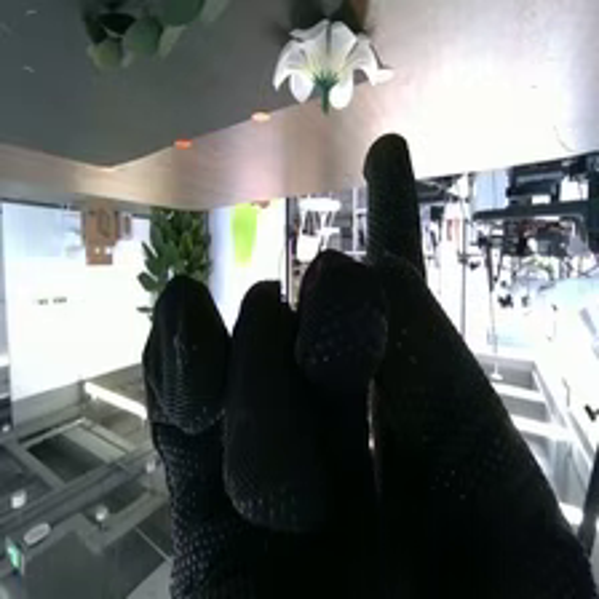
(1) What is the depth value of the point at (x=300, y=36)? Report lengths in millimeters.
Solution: 150 mm
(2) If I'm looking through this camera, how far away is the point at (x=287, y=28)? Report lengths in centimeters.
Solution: 14.9 cm
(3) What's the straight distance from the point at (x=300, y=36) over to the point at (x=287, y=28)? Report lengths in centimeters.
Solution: 0.7 cm
